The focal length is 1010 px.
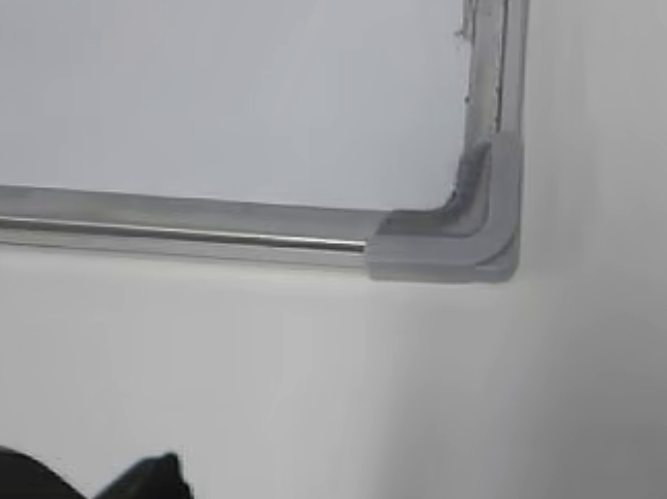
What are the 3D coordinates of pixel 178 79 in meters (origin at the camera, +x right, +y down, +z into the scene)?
(-0.051, -0.057, 0.356)

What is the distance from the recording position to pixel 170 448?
0.315 meters

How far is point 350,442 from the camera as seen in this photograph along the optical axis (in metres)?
0.308

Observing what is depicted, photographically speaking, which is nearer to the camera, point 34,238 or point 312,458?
point 312,458

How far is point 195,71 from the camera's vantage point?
356 mm

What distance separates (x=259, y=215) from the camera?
0.329 m

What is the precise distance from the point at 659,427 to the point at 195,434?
0.465 ft

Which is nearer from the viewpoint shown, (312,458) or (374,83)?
(312,458)

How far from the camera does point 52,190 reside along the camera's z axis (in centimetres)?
34.5

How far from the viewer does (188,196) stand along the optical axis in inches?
13.37

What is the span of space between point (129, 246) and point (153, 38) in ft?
0.248

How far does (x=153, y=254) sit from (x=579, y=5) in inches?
6.62

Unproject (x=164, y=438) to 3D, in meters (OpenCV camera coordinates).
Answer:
(-0.051, 0.058, 0.316)

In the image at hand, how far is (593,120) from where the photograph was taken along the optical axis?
0.336m

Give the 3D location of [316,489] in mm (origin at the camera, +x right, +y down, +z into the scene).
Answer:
(-5, 72, 304)

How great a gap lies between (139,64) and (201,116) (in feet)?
0.098

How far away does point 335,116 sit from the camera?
342mm

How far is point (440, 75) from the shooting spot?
339mm

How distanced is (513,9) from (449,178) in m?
0.067

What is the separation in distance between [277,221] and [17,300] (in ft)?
0.283
